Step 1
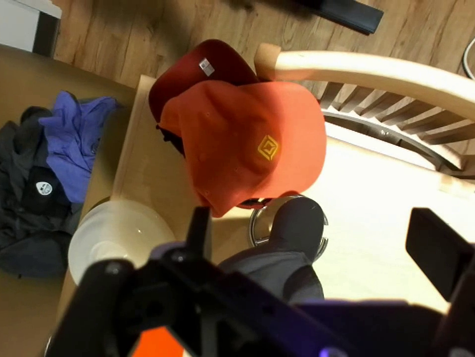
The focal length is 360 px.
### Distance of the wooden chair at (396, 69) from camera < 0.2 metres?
No

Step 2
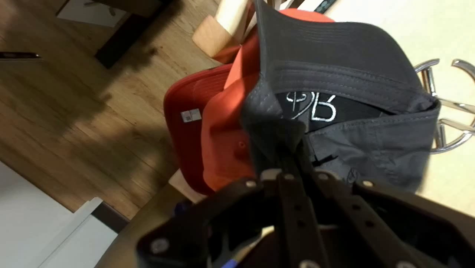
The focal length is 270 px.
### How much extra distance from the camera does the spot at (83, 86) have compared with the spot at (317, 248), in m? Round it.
The depth gap between the spot at (317, 248) and the farther spot at (83, 86) is 1.10 metres.

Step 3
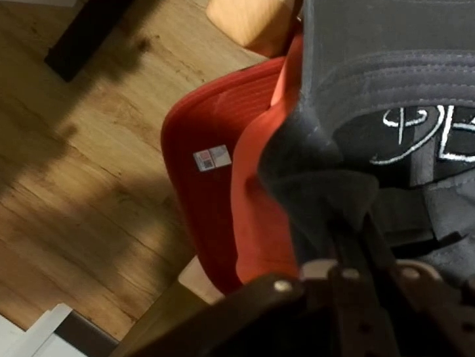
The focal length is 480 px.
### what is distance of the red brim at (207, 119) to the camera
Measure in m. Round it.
The camera is separated from the red brim at (207, 119) by 0.34 metres.

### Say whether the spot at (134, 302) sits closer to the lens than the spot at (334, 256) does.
No

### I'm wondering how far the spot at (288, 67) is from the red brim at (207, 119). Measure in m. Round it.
The direct distance between the red brim at (207, 119) and the spot at (288, 67) works out to 0.07 metres.

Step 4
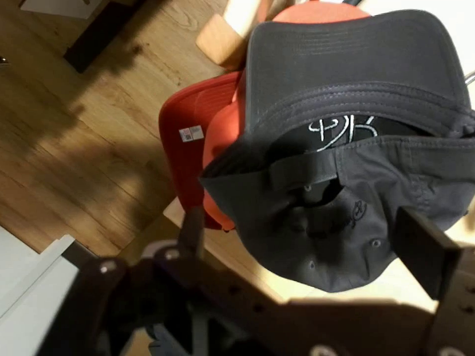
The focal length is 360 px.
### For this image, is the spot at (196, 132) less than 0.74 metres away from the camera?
Yes

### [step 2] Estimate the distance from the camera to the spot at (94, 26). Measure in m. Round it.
The distance between the lens and the spot at (94, 26) is 1.10 metres.

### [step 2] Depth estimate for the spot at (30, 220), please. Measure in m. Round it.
The spot at (30, 220) has a depth from the camera of 1.15 metres.

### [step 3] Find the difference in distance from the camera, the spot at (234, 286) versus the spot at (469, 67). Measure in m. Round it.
The distance from the camera to the spot at (234, 286) exceeds that to the spot at (469, 67) by 0.15 metres.

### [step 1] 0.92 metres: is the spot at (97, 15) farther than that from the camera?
Yes

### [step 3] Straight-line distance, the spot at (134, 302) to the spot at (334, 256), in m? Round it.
The spot at (334, 256) lies at a distance from the spot at (134, 302) of about 1.27 metres.

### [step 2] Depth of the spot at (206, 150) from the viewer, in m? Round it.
Relative to the camera, the spot at (206, 150) sits at a depth of 0.29 metres.

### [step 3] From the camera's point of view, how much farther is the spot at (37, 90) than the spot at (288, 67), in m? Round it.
Compared with the spot at (288, 67), the spot at (37, 90) is farther from the lens by 0.90 metres.

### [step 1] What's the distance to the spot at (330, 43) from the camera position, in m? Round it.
From the lens, the spot at (330, 43) is about 1.29 metres away.

